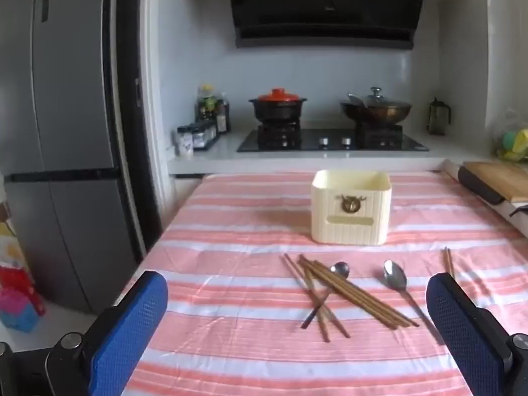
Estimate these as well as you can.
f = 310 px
Q: Which side of the tall grey refrigerator, left or right in the camera view, faces away from the black range hood?
A: left
Q: From the camera's view, a person staring at the orange lid hears 'look at the tall grey refrigerator'. Which way do they turn, left or right?
A: left
Q: Compared with the cream utensil holder located at (349, 201), is the black range hood the object that calls for a narrower grip from the robot hand?
A: no
Q: If pixel rows were numbered from the bottom of the photo upward, which of the tall grey refrigerator or the black range hood would sit on a lower-numbered row?
A: the tall grey refrigerator
